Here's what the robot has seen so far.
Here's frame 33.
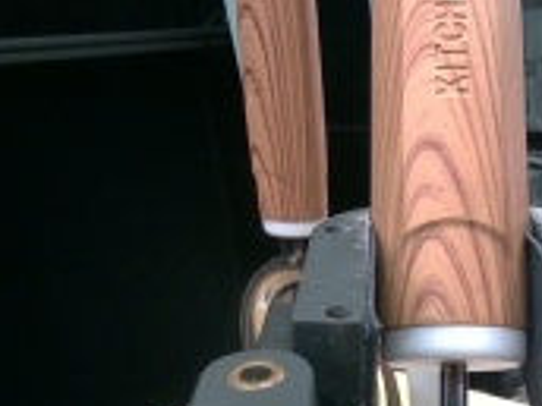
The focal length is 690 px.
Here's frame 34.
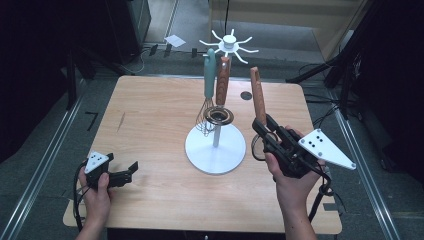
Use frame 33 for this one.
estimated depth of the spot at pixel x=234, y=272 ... 1.5 meters.
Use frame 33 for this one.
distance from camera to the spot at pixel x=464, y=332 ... 0.1 meters.
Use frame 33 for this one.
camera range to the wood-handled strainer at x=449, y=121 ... 0.1 meters.
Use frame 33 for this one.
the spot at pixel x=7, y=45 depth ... 1.2 meters.
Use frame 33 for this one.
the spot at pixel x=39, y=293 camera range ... 1.3 meters.
